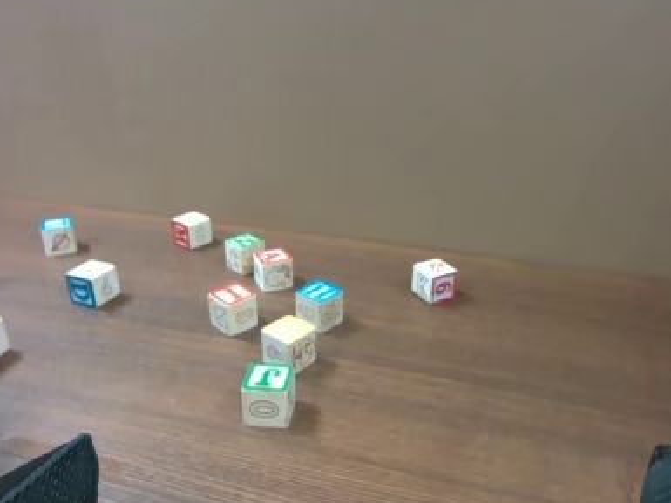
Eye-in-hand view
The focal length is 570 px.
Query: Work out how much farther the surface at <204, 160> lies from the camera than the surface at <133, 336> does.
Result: approx. 20.9 cm
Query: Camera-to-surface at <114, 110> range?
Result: approx. 68.4 cm
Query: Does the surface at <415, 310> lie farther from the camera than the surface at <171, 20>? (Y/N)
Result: N
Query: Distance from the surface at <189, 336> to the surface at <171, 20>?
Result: approx. 35.6 cm
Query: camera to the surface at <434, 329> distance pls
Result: approx. 47.6 cm
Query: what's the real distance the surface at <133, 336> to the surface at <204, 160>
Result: approx. 27.3 cm
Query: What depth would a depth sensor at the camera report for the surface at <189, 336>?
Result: approx. 46.7 cm
